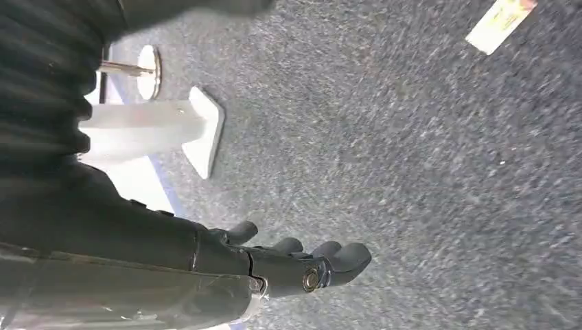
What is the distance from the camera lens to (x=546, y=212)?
20.44 inches

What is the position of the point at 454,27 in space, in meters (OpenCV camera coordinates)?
(0.336, -0.289, 0.608)

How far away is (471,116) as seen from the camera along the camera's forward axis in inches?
23.50

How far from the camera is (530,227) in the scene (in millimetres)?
536

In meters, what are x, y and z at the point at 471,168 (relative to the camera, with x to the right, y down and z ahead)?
(0.367, 0.002, 0.602)

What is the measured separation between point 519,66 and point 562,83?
0.235ft

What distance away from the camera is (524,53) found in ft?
1.736

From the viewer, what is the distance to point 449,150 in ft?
2.069

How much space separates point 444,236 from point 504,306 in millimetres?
162

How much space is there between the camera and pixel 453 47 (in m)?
0.612

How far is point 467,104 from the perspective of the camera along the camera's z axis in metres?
0.599

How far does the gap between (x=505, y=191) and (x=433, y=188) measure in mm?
135

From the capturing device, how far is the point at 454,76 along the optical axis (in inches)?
24.19

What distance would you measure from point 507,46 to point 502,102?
0.102m

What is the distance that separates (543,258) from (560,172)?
0.508 feet

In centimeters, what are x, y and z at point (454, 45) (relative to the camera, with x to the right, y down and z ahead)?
(33.7, -25.1, 61.1)

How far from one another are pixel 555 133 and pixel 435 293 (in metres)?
0.403

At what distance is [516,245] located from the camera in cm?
55.3
